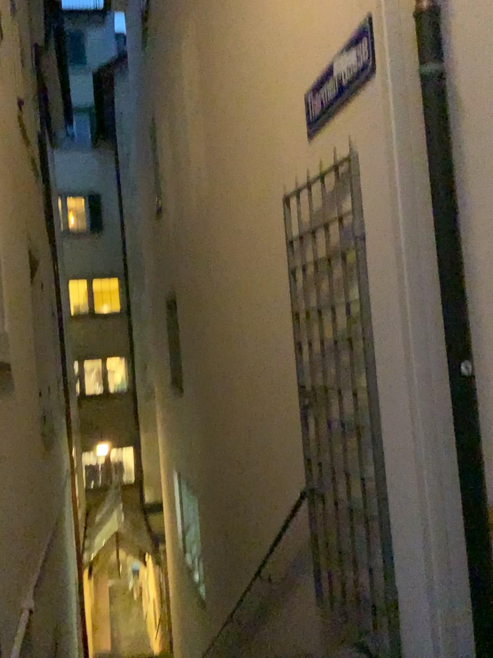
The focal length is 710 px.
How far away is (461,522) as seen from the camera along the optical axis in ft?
8.18

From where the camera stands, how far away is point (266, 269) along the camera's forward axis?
458cm

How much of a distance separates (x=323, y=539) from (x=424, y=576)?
3.90 ft

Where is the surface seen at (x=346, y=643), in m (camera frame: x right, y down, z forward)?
(0.46, 1.43, 3.25)

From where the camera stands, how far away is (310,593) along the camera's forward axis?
4065 mm

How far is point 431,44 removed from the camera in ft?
8.44

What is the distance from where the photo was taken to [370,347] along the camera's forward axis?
2914 millimetres

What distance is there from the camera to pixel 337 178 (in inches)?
125

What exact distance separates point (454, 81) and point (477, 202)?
0.47m

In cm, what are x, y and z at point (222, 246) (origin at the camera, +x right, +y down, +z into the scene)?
(-16, -57, 489)

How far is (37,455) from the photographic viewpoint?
440cm

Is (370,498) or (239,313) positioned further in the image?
(239,313)

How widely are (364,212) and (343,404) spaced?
37.2 inches

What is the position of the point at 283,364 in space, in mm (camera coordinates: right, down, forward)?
(241, 231, 4692)

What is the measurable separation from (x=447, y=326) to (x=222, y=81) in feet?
9.07

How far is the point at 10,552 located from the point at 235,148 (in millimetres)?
2731

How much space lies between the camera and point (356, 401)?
312 centimetres

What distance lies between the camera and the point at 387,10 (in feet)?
8.59

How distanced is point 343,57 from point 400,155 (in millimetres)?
587
